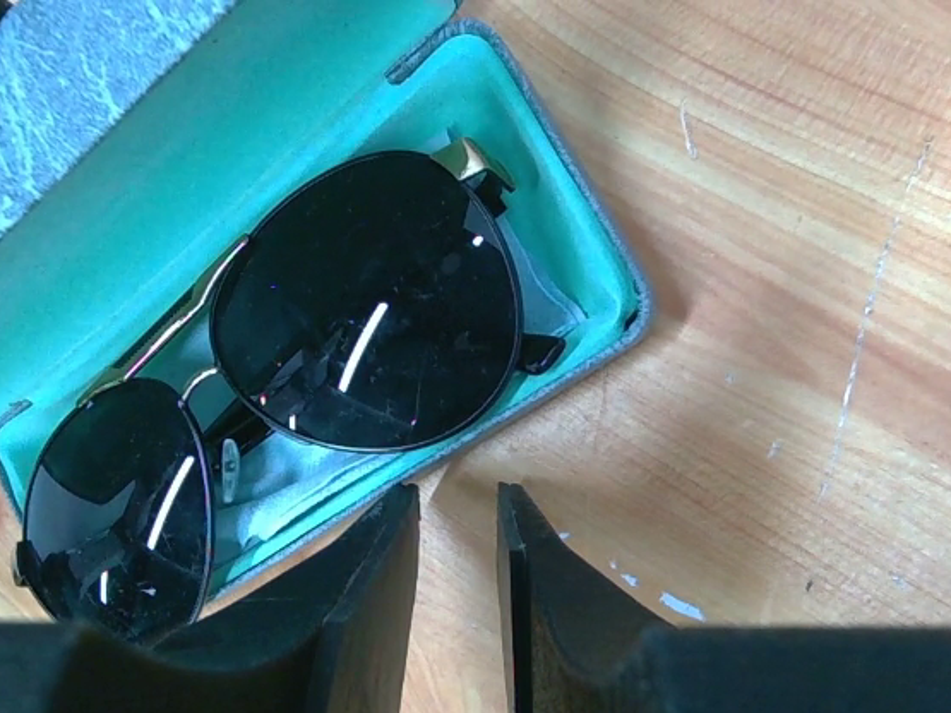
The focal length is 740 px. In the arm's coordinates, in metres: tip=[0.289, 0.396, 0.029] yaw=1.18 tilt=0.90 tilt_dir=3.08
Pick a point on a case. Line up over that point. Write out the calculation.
Case: at (131, 175)
Where the gripper would land: (470, 498)
Error right in the picture ~ -0.026 m
Error up in the picture ~ 0.054 m
Picture right, in the arm's axes = (cos(yaw), sin(yaw)) = (cos(1.18), sin(1.18)) = (0.381, 0.925)
Picture up, in the arm's axes = (-sin(yaw), cos(yaw)) = (-0.925, 0.381)
Move = error right * picture right + error up * picture up = -0.026 * (0.381, 0.925) + 0.054 * (-0.925, 0.381) = (-0.060, -0.003) m
Goal = tip + move = (0.289, 0.396) + (-0.060, -0.003) = (0.229, 0.393) m
Length of the move = sqrt((-0.060)**2 + (-0.003)**2) = 0.060 m
Lined up already (within 0.02 m)? 0.060 >= 0.02, so no
